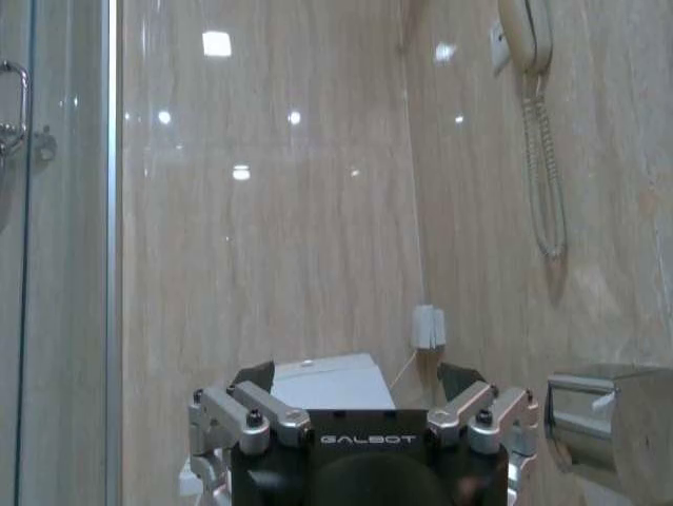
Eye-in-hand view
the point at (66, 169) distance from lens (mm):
1134
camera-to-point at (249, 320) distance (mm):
1180
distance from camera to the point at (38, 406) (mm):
1021
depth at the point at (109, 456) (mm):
1022
